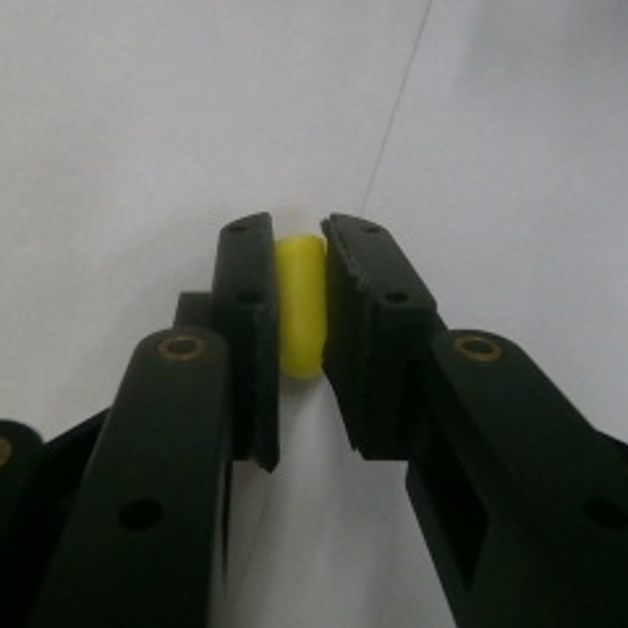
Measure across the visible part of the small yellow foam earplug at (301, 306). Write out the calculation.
True size ≈ 2.3 cm
Opposite edges: (298, 236), (306, 377)
Size in pixels = sqrt((306 - 298)^2 + (377 - 236)^2) = 141 px
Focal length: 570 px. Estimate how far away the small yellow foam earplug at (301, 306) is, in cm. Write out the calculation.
Depth = focal length * true size / size in pixels = 570 * 2.3 / 141 = 9.3 cm
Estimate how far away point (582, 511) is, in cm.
5.0
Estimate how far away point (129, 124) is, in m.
0.119
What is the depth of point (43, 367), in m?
0.104
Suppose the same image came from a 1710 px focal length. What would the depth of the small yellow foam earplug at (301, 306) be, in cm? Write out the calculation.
Depth = focal length * true size / size in pixels = 1710 * 2.3 / 141 = 27.9 cm
